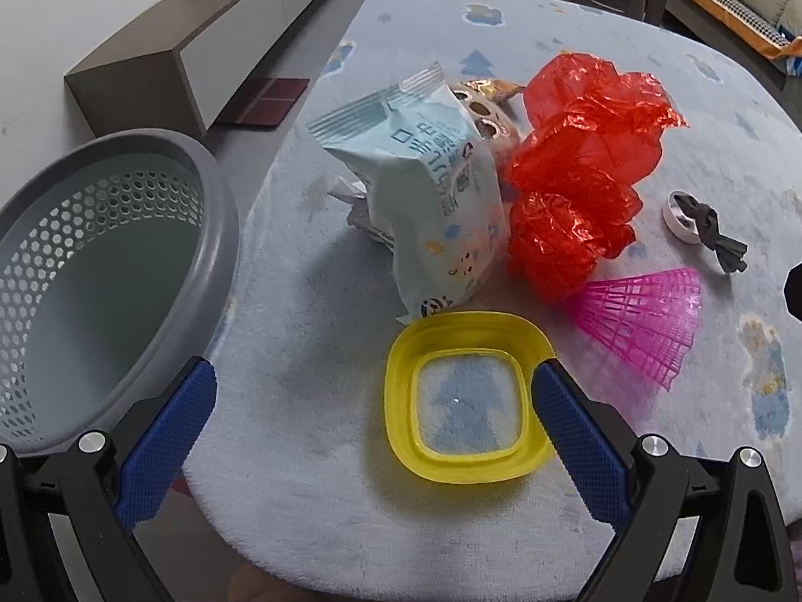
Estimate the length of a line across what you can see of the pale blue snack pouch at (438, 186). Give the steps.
Physical span ~ 5.5 cm
Opposite edges: (370, 219), (494, 160)
Apparent span = sqrt((494 - 370)**2 + (219 - 160)**2) = 137 px
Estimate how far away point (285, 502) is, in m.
0.13
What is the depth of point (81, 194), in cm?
28.2
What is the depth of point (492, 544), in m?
0.12
